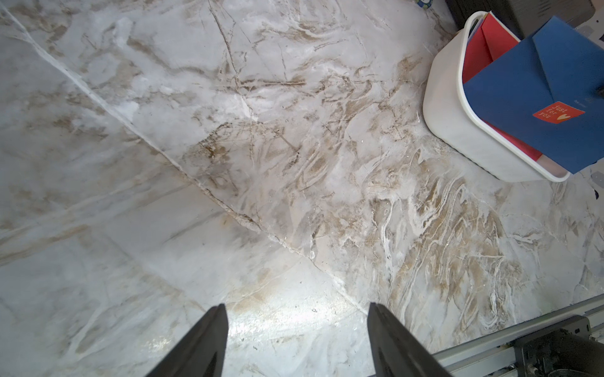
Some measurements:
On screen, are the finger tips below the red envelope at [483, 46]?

yes

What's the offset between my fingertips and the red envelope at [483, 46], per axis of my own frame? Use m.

right: 0.240m, up: 0.126m, forward: 0.264m

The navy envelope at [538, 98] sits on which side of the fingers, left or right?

right

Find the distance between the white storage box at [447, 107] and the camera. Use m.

0.266m

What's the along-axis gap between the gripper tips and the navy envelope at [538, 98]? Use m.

0.217m

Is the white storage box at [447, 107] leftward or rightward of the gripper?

right

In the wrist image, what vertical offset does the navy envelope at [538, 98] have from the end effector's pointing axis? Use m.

up: 0.071m

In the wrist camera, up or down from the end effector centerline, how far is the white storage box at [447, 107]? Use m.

up: 0.060m

